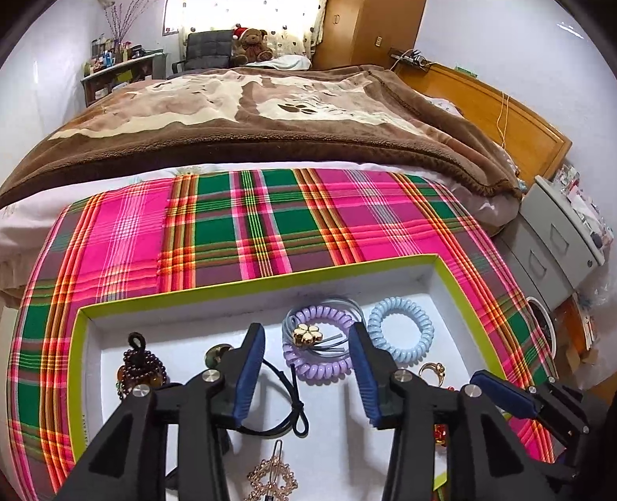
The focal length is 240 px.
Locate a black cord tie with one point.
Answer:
(294, 402)

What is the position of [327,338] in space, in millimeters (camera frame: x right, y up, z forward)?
(13, -58, 153)

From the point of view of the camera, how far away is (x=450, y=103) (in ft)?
3.565

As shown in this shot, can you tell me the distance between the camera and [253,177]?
0.267 meters

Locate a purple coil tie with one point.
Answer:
(321,366)

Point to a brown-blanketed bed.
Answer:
(270, 113)

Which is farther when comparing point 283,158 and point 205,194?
point 283,158

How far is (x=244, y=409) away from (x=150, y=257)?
0.165m

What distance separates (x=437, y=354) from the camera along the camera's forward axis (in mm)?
158

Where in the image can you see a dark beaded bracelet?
(142,366)

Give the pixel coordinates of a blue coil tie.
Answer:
(400, 331)

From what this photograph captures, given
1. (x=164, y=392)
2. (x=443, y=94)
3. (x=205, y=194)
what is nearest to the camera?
(x=164, y=392)

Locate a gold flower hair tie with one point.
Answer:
[307, 336]

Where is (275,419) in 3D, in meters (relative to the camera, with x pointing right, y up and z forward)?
(-0.019, -0.097, 0.115)

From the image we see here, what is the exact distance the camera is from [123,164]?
1.018ft

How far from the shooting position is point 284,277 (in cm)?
14.9

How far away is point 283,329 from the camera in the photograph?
5.99 inches

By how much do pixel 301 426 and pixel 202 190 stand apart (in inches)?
9.42

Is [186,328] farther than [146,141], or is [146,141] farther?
[146,141]

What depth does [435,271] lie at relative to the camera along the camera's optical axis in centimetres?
18.8

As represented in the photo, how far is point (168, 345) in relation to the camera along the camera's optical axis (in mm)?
131

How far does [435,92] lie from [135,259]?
181.2 centimetres
